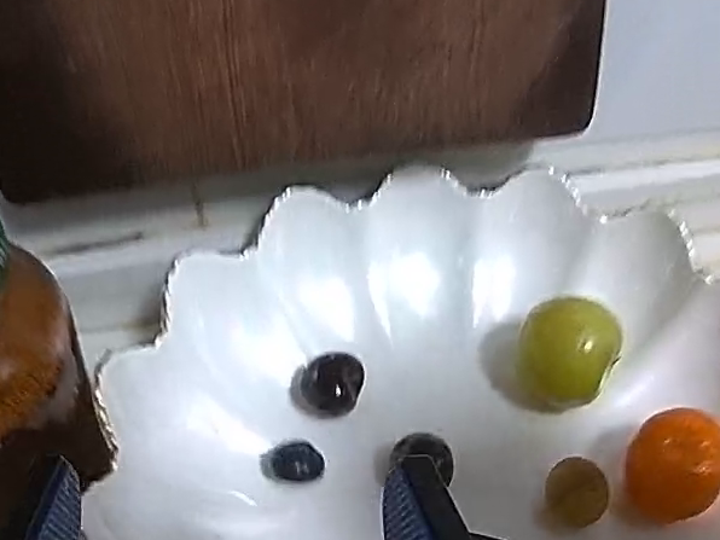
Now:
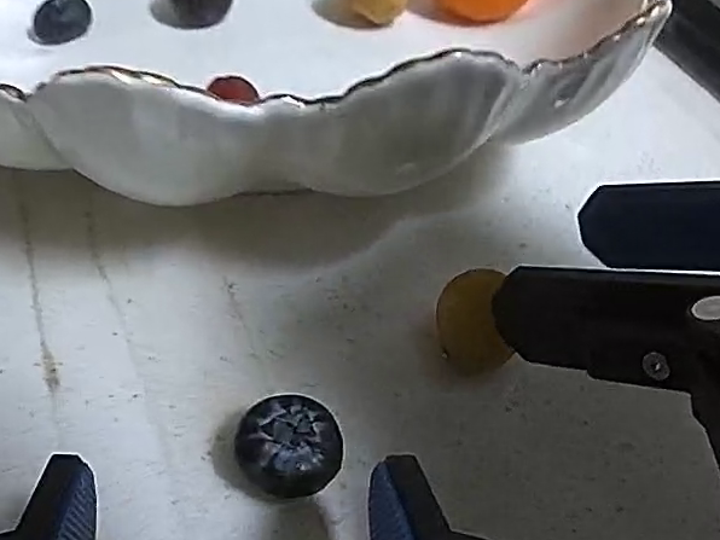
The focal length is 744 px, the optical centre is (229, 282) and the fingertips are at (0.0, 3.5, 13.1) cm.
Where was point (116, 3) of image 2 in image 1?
[342, 438]
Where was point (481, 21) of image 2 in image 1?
[672, 519]
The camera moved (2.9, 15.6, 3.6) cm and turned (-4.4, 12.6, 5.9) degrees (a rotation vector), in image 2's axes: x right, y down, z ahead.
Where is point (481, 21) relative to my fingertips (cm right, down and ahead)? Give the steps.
In image 1: (672, 519)
Lens distortion: too large to triangulate
Depth ~ 25.2 cm
Right of the camera ~ 9.3 cm
Down from the camera ~ -9.7 cm
From the fingertips = (right, down, depth) - fingertips = (9.3, -9.7, 25.2) - (0.0, 3.5, 13.1) = (9.3, -13.2, 12.1) cm
Would closing now pinch that exact spot? no
